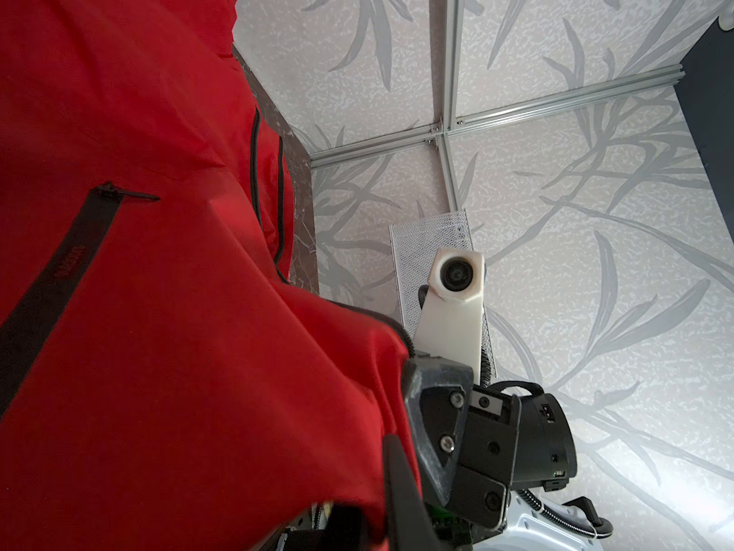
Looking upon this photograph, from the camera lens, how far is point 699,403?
0.61m

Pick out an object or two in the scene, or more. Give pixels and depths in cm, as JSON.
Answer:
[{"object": "black pocket zip", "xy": [35, 306], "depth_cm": 15.5}]

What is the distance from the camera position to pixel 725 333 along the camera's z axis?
624mm

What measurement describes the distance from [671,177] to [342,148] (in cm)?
82.3

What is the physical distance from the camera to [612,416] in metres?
0.64

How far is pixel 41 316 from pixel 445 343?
0.22m

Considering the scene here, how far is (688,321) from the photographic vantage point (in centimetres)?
64.4

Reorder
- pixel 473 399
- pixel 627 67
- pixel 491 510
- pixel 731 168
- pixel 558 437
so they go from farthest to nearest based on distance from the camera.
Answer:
pixel 627 67 → pixel 731 168 → pixel 558 437 → pixel 473 399 → pixel 491 510

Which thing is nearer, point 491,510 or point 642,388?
point 491,510

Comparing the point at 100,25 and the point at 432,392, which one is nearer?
the point at 432,392

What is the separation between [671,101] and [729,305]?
477 mm

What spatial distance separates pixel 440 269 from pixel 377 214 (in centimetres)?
66.7

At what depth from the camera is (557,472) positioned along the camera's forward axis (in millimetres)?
216

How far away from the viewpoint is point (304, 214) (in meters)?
0.75

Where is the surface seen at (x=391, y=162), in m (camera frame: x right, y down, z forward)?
(0.070, -0.299, 0.873)

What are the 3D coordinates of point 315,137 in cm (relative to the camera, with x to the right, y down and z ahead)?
(-13.8, -35.0, 84.5)

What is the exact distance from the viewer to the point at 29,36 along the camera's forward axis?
201 millimetres

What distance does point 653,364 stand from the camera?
0.65 m
